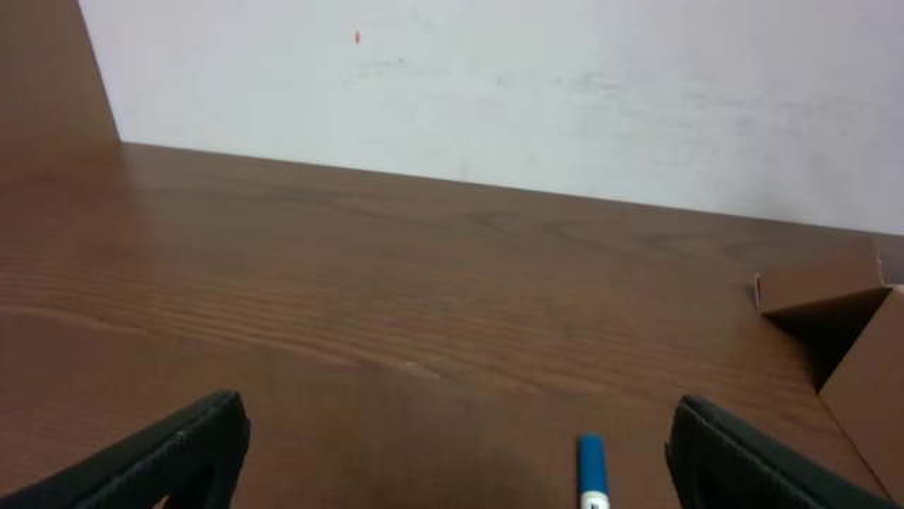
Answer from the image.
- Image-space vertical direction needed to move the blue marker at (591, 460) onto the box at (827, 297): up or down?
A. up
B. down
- A. up
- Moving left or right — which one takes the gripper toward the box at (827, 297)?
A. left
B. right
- B. right
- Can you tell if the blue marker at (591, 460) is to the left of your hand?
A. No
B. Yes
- A. No
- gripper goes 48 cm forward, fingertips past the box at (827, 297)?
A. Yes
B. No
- A. Yes
